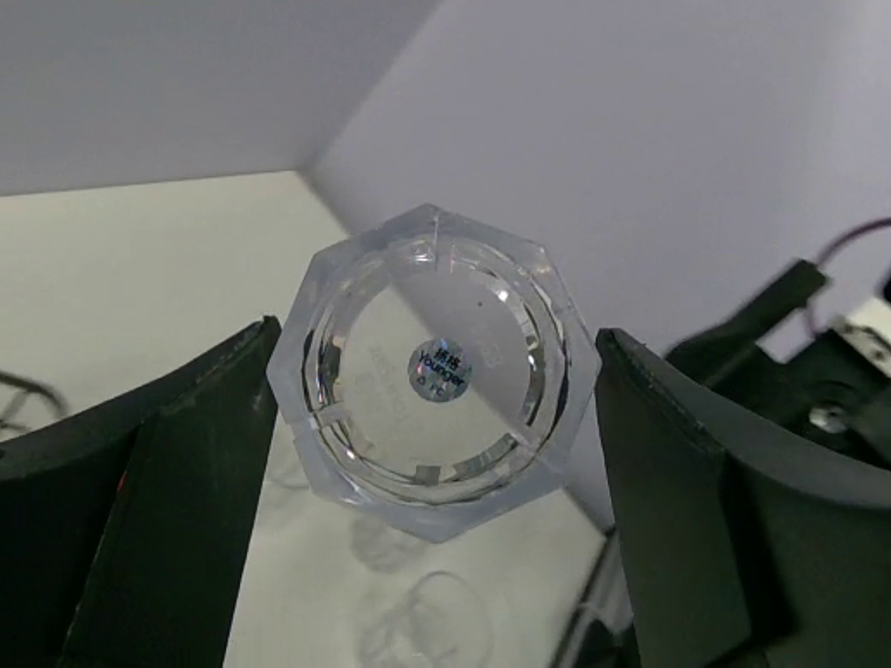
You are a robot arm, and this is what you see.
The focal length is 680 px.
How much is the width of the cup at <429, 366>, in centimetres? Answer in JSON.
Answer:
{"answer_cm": 6.3}
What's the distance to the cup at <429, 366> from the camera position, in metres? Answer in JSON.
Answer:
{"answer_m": 0.141}
